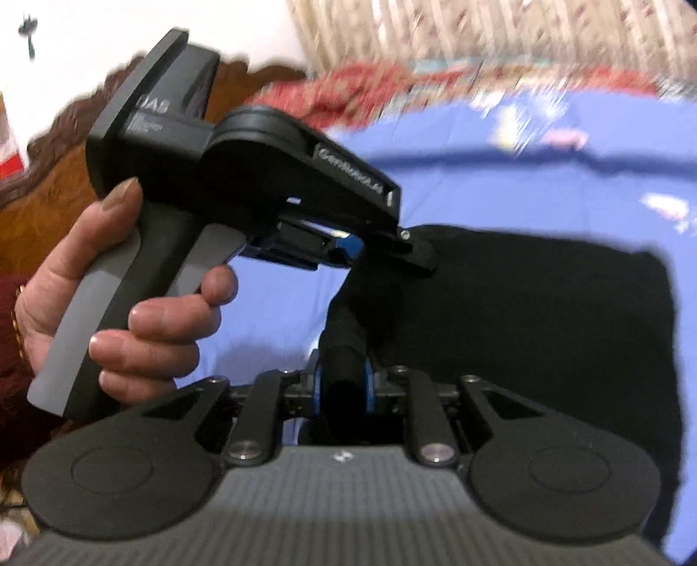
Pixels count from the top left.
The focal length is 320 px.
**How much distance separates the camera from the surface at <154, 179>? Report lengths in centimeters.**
11.0 centimeters

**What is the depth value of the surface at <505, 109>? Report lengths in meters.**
0.591 meters

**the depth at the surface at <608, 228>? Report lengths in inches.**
13.0 inches

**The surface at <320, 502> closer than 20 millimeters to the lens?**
no

